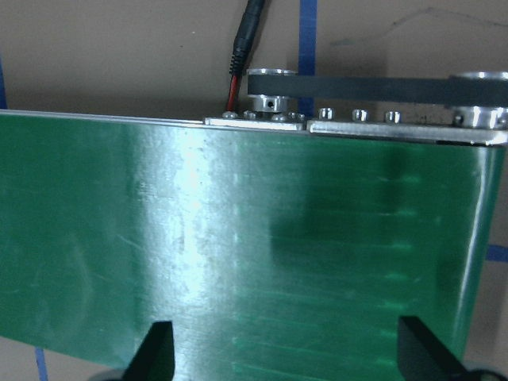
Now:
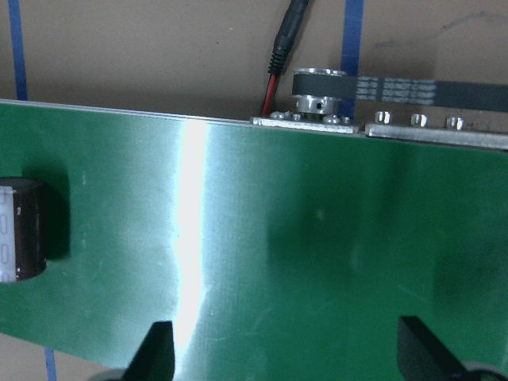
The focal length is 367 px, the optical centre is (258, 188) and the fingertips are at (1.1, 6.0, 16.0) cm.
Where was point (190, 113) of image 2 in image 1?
[157, 116]
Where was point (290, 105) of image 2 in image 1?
[250, 105]
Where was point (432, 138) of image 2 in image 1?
[368, 132]
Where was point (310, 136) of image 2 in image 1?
[257, 134]
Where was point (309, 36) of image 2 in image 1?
[267, 37]
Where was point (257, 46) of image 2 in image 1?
[219, 48]
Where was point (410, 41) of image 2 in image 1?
[363, 39]
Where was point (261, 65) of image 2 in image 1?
[223, 67]
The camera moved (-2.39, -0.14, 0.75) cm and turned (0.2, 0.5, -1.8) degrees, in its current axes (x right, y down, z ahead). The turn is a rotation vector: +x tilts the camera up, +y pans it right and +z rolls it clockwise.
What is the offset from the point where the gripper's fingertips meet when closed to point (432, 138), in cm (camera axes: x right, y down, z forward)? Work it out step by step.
Same point in image 1: (368, 132)
Lens distortion: small
Corrected for the turn = (368, 132) rotated by (-0.2, -0.5, 1.8) degrees = (366, 137)
Disparity in x = 366 - 432 = -66 px
Pixels from centre = 366 - 258 = 108 px
Depth = (focal length · move right - pixels from centre · move ahead) / disparity = (367 · (-2.39) - 108 · 0.75) / (-66) = (-877.13 - 81) / (-66) = -958.13 / (-66) = 14.5 cm
Right of the camera = (x - centre x) · depth / focal length = (432 - 258) · 14.5 / 367 = 6.9 cm
Down from the camera = (y - centre y) · depth / focal length = (138 - 188) · 14.5 / 367 = -2.0 cm
Offset = (right, down, depth) - fingertips = (6.9, -2.0, 14.5) - (1.1, 6.0, 16.0) = (5.8, -8.0, -1.5) cm
Would the fingertips close on that exact spot? no
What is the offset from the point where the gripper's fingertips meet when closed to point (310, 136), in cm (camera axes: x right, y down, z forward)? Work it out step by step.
Same point in image 1: (257, 134)
Lens distortion: small
Corrected for the turn = (257, 134) rotated by (-0.2, -0.5, 1.8) degrees = (255, 135)
Disparity in x = 255 - 310 = -55 px
Pixels from centre = 255 - 258 = -3 px
Depth = (focal length · move right - pixels from centre · move ahead) / disparity = (367 · (-2.39) - (-3) · 0.75) / (-55) = (-877.13 - (-2.25)) / (-55) = -874.88 / (-55) = 15.9 cm
Right of the camera = (x - centre x) · depth / focal length = (310 - 258) · 15.9 / 367 = 2.3 cm
Down from the camera = (y - centre y) · depth / focal length = (136 - 188) · 15.9 / 367 = -2.3 cm
Offset = (right, down, depth) - fingertips = (2.3, -2.3, 15.9) - (1.1, 6.0, 16.0) = (1.2, -8.3, -0.1) cm
Would the fingertips close on that exact spot? no
